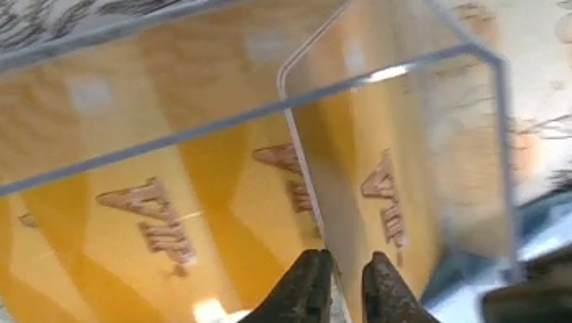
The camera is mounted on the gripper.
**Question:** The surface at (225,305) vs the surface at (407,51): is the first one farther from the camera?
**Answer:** yes

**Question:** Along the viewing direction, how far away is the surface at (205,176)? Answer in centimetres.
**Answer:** 18.0 centimetres

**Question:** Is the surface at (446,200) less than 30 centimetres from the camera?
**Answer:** yes

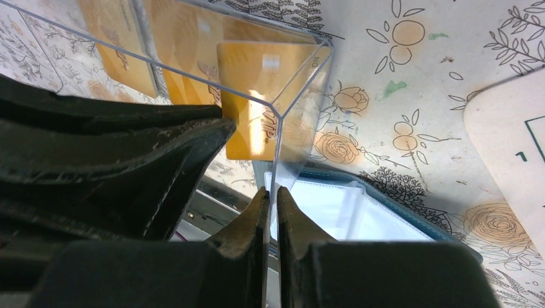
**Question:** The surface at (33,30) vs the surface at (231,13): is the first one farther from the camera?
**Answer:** yes

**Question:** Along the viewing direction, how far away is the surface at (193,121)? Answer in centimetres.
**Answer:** 14.0 centimetres

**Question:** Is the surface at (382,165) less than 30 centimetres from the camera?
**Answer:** yes

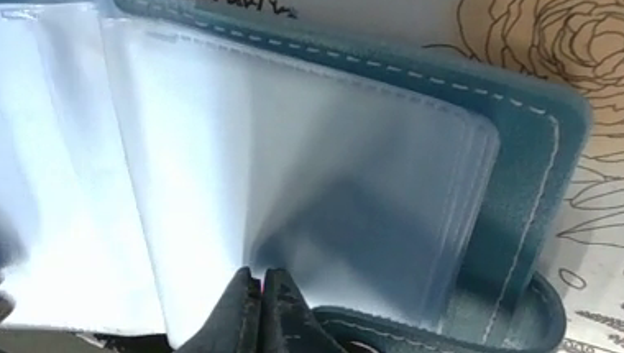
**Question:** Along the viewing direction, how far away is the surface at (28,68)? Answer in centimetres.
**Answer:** 12.3 centimetres

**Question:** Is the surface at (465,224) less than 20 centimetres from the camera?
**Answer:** yes

